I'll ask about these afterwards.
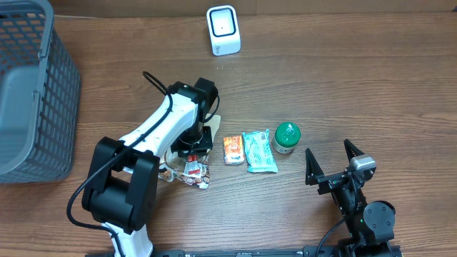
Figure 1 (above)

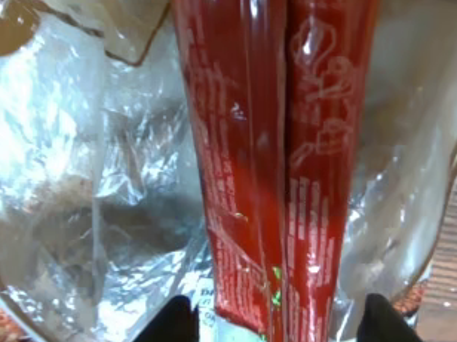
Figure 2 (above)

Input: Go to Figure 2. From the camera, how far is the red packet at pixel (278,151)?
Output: The range from the camera to the red packet at pixel (278,151) is 6.7 cm.
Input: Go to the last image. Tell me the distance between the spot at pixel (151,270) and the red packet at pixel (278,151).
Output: The spot at pixel (151,270) and the red packet at pixel (278,151) are 6.2 cm apart.
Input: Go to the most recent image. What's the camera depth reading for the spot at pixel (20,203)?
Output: Looking through the camera, the spot at pixel (20,203) is about 11.8 cm away.
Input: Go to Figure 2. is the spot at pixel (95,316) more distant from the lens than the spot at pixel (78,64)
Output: yes
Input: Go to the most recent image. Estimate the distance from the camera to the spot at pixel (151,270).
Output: Measured from the camera, the spot at pixel (151,270) is 11.7 cm away.
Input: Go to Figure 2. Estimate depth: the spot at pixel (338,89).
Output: In camera coordinates, the spot at pixel (338,89) has a depth of 6.0 cm.
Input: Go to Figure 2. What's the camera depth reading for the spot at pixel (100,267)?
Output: The z-distance from the camera to the spot at pixel (100,267) is 12.0 cm.
